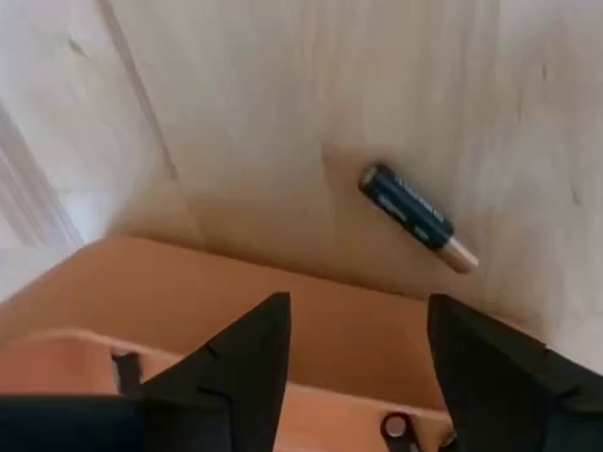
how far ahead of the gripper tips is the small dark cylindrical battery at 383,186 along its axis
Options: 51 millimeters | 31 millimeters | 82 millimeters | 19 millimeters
19 millimeters
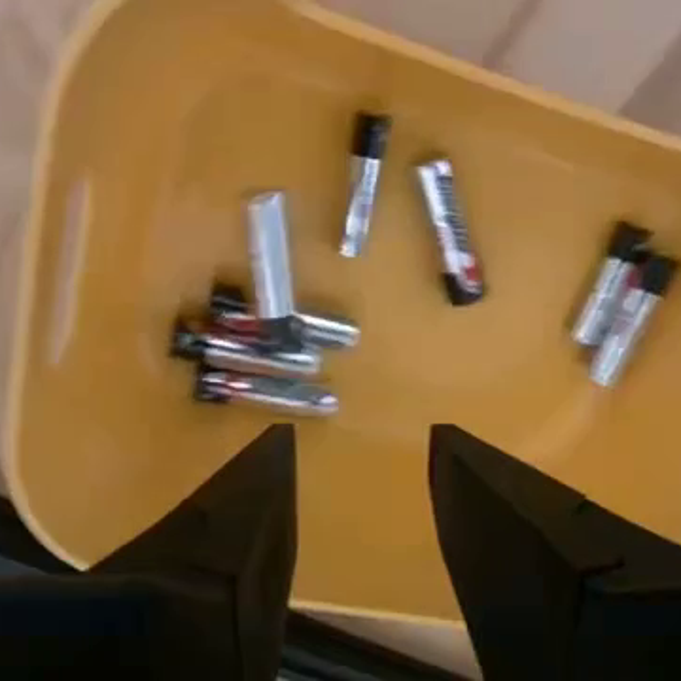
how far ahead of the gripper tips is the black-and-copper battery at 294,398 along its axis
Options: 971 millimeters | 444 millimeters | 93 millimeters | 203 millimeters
93 millimeters
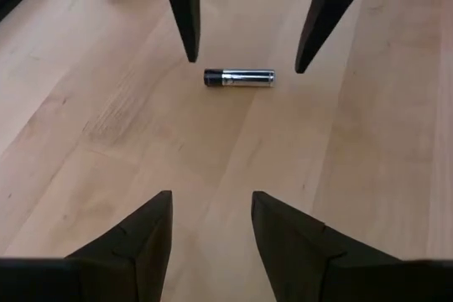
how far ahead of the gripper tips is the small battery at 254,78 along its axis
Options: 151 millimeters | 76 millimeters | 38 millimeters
76 millimeters
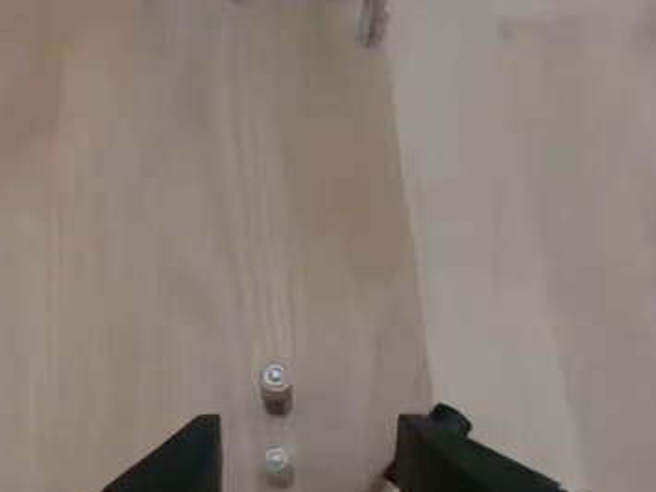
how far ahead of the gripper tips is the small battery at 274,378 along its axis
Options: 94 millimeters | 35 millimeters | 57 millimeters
94 millimeters
